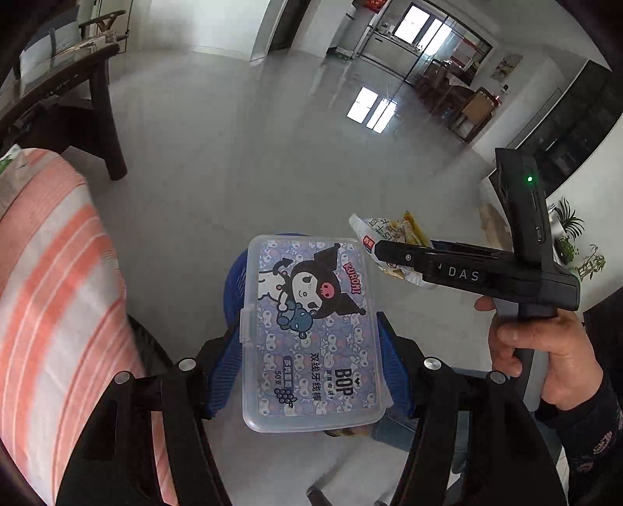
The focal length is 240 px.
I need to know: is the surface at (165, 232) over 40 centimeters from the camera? Yes
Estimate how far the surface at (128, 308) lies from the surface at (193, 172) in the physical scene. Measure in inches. Approx. 20.4 inches
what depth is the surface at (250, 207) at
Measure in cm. Approx. 75.6 centimeters
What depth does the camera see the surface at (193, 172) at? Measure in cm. Approx. 74.0 centimeters
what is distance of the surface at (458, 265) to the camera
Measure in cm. Approx. 12.1 centimeters
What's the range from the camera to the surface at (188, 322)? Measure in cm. Approx. 51.9 centimeters
